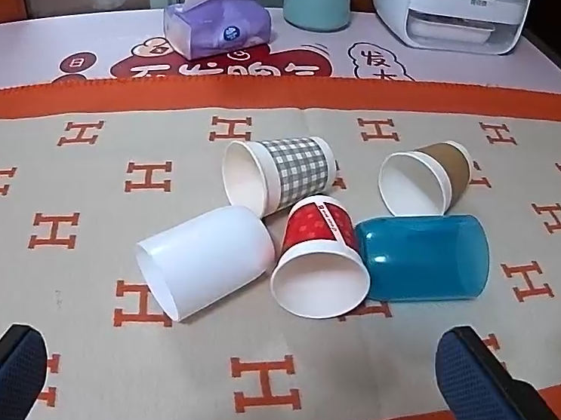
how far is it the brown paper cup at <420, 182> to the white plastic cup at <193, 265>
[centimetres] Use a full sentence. The distance from the brown paper cup at <420, 182> to the white plastic cup at <193, 265> is 22.1 cm.
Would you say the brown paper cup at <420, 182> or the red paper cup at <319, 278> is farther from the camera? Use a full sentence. As for the brown paper cup at <420, 182> and the red paper cup at <319, 278>, the farther away is the brown paper cup.
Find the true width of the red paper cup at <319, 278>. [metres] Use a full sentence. To grasp the red paper cup at <319, 278>, the gripper must open about 0.061 m.
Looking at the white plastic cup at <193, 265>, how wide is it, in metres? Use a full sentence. The true width of the white plastic cup at <193, 265> is 0.062 m.
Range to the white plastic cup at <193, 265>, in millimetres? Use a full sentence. From the viewpoint of this photo, the white plastic cup at <193, 265> is 320 mm away.
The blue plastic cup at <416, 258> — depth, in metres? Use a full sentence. In camera coordinates, the blue plastic cup at <416, 258> has a depth of 0.330 m.
